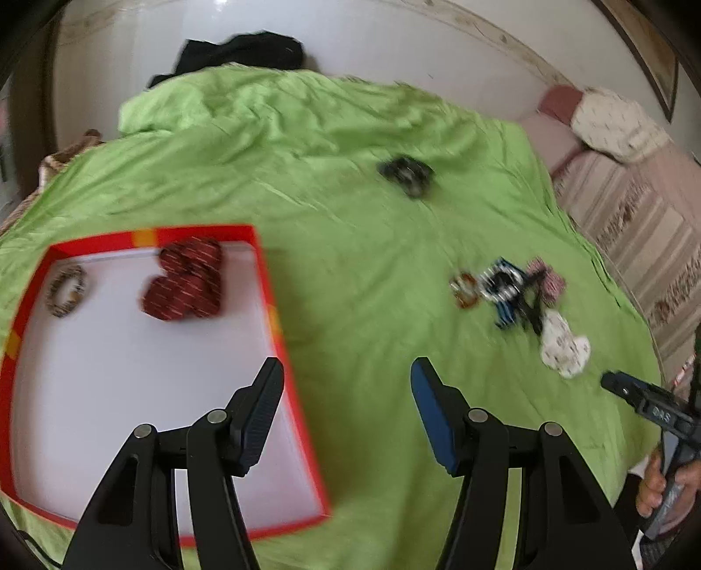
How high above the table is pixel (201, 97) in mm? 113 mm
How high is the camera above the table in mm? 187 mm
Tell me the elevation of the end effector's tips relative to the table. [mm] 70 mm
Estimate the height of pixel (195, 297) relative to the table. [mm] 31 mm
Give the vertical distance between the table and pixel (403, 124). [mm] 101 mm
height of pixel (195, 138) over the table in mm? 49 mm
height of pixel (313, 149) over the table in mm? 19 mm
